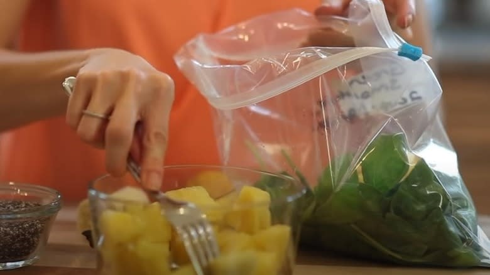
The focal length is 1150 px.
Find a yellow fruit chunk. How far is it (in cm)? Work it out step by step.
Position in the image: (198, 201)
Endpoints: (168, 191), (222, 214)
Size in pixels = √((222 - 168)² + (214 - 191)²) = 59 px
True size ≈ 4.8 cm
Distance from the camera = focal length × true size / size in pixels = 1150 × 4.8 / 59 = 93.6 cm
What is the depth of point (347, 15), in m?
1.27
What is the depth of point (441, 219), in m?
1.06
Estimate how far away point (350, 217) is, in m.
1.07
